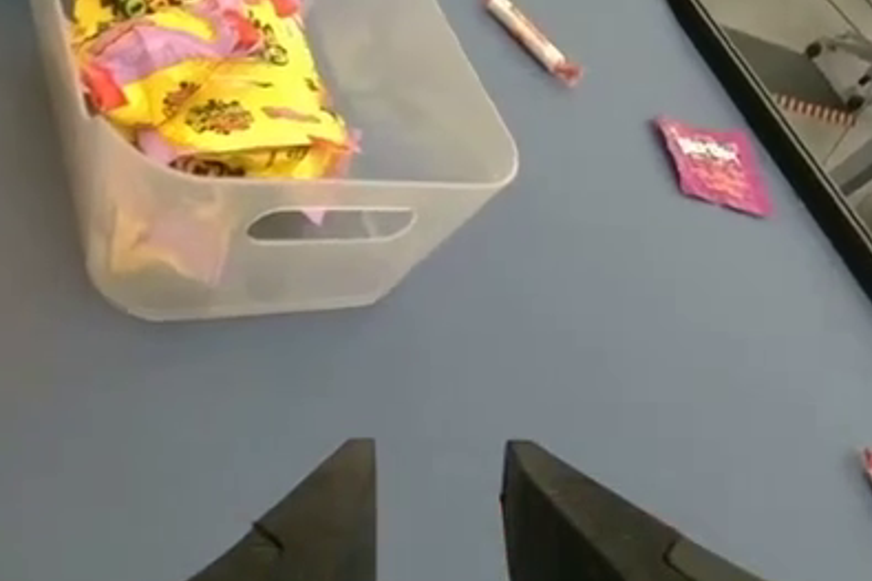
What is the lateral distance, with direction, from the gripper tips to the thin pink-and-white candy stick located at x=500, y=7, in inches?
right 2.6 in

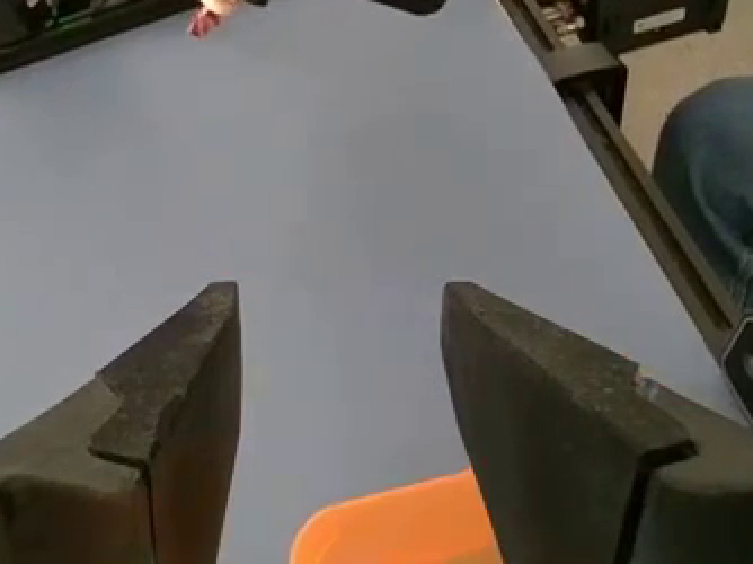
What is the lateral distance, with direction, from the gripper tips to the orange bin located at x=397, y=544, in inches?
right 1.3 in

